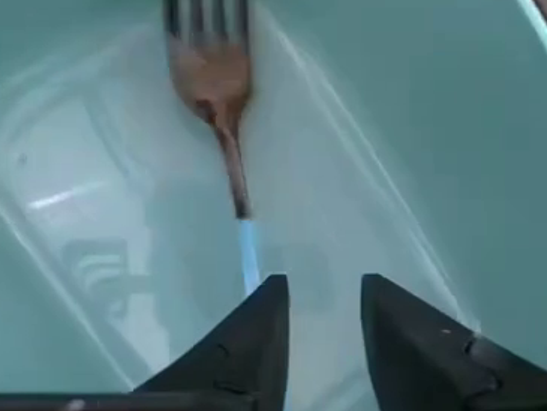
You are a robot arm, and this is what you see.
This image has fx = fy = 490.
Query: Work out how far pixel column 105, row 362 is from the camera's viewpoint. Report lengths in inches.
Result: About 6.3 in.
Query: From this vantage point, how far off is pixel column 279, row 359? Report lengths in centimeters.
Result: 7.7 cm from the camera.
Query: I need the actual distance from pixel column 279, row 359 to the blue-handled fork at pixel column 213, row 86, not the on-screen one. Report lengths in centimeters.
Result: 10.2 cm
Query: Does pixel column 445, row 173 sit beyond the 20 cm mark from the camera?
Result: Nope
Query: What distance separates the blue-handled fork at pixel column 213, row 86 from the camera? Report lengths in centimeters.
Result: Looks like 15.5 cm.
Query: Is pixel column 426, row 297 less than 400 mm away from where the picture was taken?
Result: Yep
